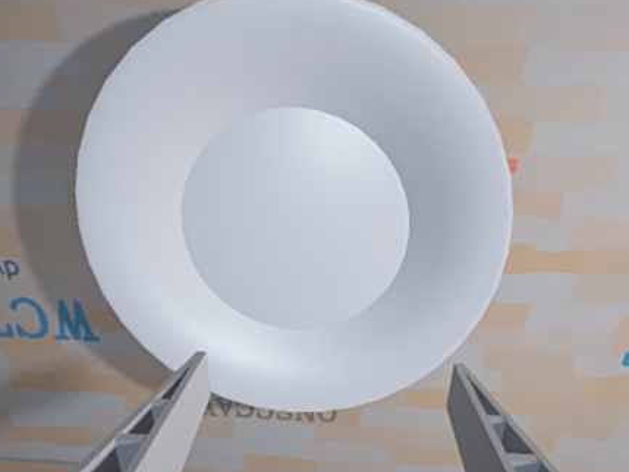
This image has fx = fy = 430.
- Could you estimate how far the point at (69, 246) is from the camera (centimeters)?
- About 21.9 cm.
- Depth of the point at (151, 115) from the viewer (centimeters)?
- 18.3 cm.
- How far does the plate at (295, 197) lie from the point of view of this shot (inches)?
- Around 7.7 in.
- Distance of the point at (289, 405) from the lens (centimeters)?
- Its depth is about 21.4 cm.
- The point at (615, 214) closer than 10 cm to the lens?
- Nope
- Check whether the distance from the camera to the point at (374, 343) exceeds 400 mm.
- Nope
